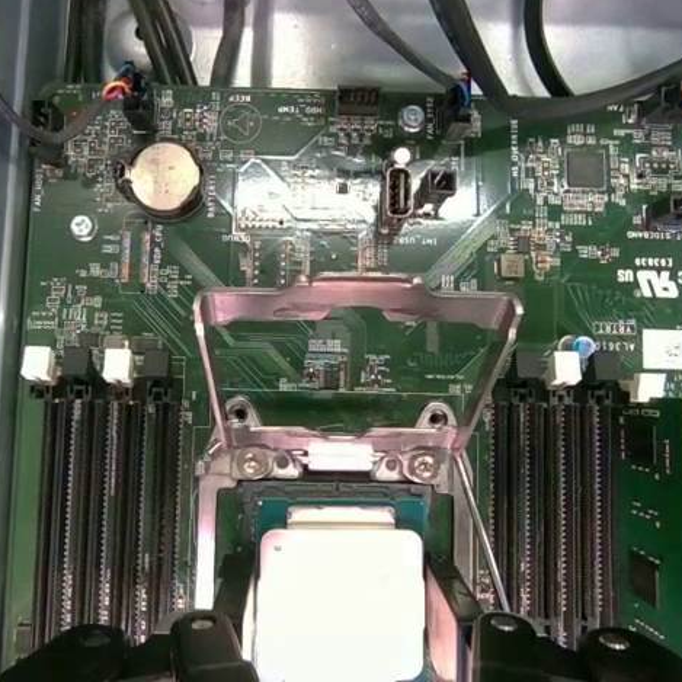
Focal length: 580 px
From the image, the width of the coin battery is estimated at two centimetres.
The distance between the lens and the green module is fourteen centimetres.
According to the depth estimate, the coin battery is sixteen centimetres from the camera.
